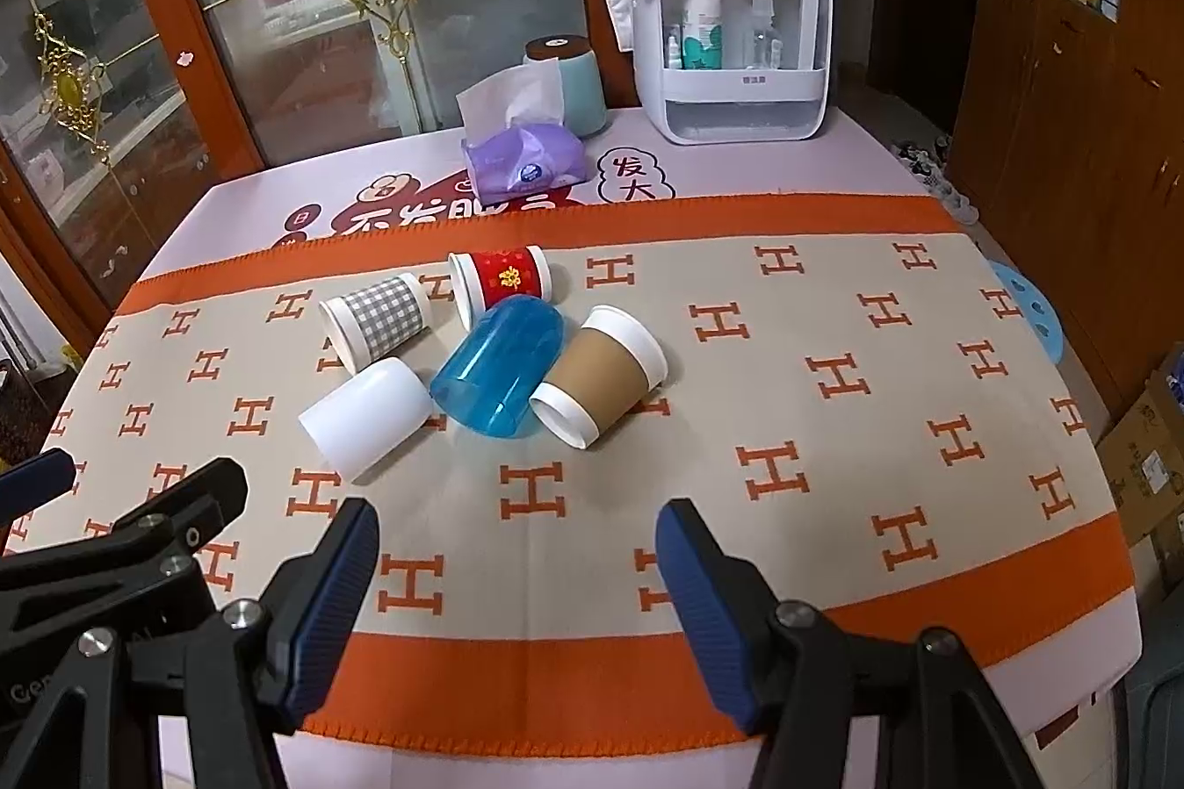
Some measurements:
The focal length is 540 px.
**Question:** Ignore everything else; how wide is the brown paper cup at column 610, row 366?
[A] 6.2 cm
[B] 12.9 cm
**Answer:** A

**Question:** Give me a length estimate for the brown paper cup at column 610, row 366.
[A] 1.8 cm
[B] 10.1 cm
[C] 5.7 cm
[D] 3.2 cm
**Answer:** B

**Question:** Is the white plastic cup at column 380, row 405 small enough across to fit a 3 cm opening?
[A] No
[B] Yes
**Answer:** A

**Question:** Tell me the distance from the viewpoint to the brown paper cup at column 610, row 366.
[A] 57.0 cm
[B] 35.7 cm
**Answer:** B

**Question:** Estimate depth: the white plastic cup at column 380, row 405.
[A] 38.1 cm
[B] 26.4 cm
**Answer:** A

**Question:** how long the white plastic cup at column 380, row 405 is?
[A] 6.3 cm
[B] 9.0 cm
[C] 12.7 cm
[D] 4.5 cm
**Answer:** B

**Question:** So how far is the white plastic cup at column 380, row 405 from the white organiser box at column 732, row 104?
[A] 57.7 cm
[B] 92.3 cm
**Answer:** A

